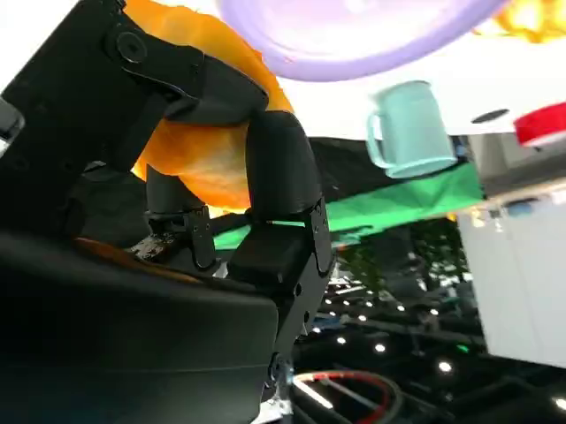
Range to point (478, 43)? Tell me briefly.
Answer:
Point (478, 43) lies at roughly 33.3 centimeters from the camera.
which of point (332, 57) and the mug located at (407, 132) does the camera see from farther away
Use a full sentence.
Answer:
Looking at point (332, 57) and the mug located at (407, 132), the one further back is the mug located at (407, 132).
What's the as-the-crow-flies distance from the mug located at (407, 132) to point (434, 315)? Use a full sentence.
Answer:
The 3D distance between the mug located at (407, 132) and point (434, 315) comes to 449.9 centimeters.
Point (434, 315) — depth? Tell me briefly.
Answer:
Measured from the camera, point (434, 315) is 430.5 centimeters away.
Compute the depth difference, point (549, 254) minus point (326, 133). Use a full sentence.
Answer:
With point (326, 133) set to zero depth, point (549, 254) sits at 151.1 centimeters.
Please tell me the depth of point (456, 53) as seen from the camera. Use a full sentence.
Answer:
The estimated depth of point (456, 53) from the camera is 34.6 centimeters.
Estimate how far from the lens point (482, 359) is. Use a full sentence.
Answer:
Seen from the camera, point (482, 359) lies at a depth of 407.9 centimeters.
